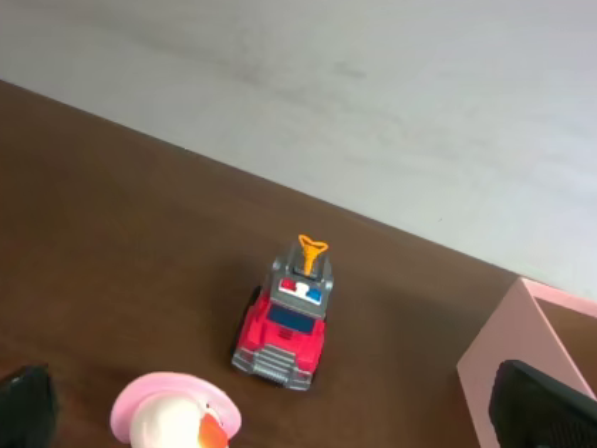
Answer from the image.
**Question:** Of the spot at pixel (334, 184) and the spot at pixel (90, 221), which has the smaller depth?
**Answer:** spot at pixel (90, 221)

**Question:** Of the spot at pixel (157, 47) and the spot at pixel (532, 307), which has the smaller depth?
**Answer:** spot at pixel (532, 307)

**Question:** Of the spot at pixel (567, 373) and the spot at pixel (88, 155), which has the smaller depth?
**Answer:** spot at pixel (567, 373)

